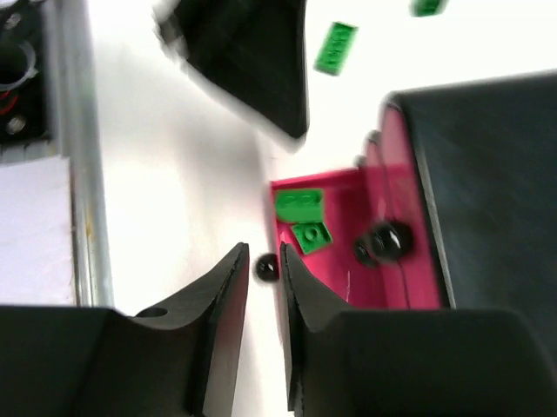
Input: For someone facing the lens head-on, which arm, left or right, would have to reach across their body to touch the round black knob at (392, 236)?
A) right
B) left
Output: A
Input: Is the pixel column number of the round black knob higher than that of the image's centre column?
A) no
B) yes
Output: B
